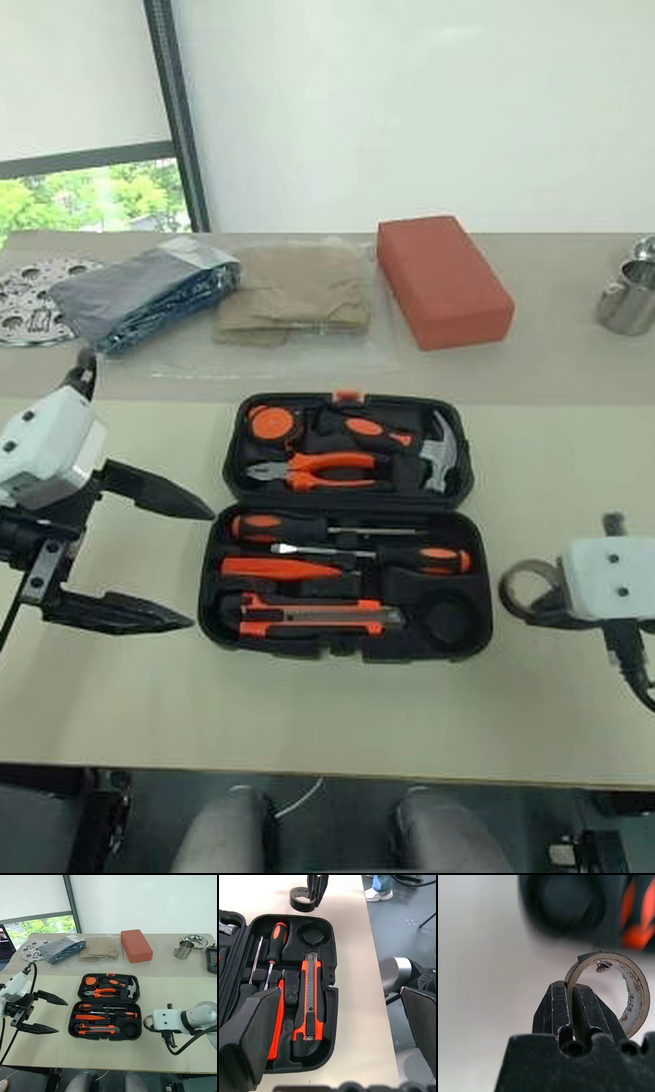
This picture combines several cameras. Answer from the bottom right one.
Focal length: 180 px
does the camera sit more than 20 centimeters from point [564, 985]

No.

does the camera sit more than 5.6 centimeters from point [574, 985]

Yes.

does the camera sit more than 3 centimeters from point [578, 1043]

Yes.

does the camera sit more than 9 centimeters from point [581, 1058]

No.

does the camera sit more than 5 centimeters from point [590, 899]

Yes.

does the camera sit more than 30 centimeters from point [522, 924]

No.

